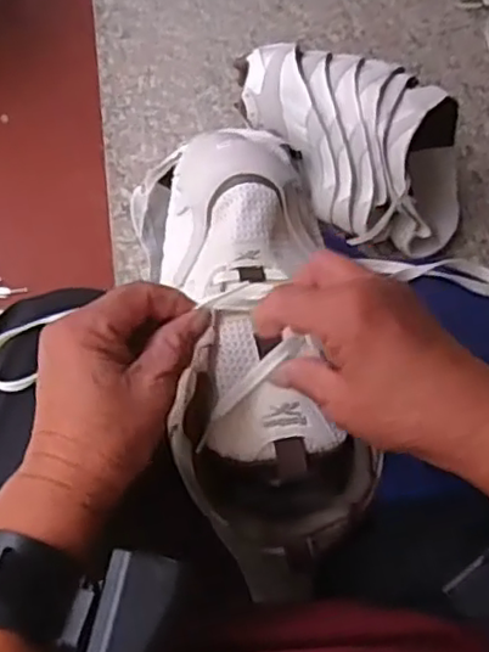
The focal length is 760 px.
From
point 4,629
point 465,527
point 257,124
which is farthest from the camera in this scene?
point 257,124

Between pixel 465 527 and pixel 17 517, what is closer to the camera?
pixel 17 517

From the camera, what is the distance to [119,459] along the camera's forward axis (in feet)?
1.11

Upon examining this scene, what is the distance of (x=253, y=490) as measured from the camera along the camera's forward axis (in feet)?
1.44

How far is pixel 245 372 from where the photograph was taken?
1.405 ft

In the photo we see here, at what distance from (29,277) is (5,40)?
36.9cm

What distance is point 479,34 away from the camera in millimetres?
1131

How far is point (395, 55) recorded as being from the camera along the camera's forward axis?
3.652ft

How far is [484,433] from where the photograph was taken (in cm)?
33.3

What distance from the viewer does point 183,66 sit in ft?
3.44

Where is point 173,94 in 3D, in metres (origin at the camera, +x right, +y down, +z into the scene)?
(-0.097, -0.317, 1.032)

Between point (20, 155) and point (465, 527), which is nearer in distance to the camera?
point (465, 527)

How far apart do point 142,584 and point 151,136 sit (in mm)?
779

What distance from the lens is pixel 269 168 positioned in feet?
1.57

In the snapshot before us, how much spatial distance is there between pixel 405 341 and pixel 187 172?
0.23 metres

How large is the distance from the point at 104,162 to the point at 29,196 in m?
0.11

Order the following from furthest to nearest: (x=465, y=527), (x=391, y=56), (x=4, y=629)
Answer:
(x=391, y=56) > (x=465, y=527) > (x=4, y=629)

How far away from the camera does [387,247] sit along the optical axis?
966mm

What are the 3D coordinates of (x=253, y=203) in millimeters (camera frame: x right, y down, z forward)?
(5, -74, 463)

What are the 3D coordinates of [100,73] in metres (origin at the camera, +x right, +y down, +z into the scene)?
(-0.197, -0.345, 1.026)

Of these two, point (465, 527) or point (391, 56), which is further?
point (391, 56)

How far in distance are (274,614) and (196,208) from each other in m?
0.25

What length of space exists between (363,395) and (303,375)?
3.8cm
